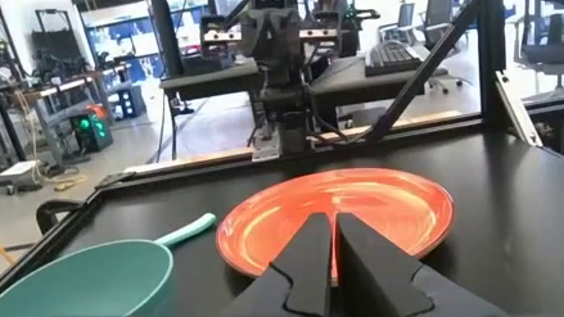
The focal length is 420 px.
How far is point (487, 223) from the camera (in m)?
0.46
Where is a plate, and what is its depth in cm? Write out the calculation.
Position in the image: (402, 203)
Endpoints: (217, 233), (453, 204)
Span in pixels = sqrt((453 - 217)^2 + (233 - 204)^2) = 238 px
Real span ≈ 26.7 cm
Distance = focal length * real span / span in pixels = 420 * 26.7 / 238 = 47.1 cm
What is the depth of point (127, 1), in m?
5.04
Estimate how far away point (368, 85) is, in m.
1.08
